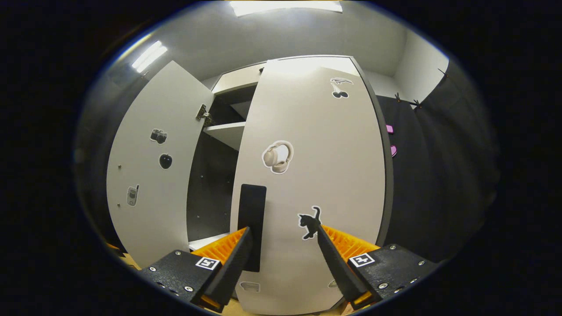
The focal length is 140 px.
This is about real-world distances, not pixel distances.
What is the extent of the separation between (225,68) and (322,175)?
7.775 feet

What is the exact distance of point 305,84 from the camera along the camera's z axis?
28.2 centimetres

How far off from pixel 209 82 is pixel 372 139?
253.1cm

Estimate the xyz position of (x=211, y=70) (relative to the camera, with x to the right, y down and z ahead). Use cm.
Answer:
(-115.9, -169.8, 161.1)

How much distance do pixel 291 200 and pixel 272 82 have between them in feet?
1.035

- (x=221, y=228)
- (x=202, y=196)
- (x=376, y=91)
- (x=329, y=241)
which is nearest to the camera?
(x=329, y=241)

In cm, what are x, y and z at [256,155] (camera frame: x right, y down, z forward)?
(-4.8, -1.3, 25.7)

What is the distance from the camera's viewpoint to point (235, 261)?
8.5 centimetres

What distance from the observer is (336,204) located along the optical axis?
0.663ft

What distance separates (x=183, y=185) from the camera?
327 mm

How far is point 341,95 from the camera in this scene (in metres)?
0.253

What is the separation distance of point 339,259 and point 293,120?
25.4cm

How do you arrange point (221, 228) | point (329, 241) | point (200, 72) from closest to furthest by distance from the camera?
1. point (329, 241)
2. point (221, 228)
3. point (200, 72)

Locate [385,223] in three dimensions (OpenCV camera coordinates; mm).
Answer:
(176, 119, 166)

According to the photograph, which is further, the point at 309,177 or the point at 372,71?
the point at 372,71

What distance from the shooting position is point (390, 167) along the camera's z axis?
19.1 centimetres

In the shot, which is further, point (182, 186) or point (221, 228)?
point (221, 228)

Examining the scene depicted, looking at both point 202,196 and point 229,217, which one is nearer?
point 202,196

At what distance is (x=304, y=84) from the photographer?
0.282 meters

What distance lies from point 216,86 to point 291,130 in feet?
1.292

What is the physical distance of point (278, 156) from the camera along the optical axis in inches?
9.70

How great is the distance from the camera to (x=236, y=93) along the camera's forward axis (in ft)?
1.344

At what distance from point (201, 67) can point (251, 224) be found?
262.3 cm
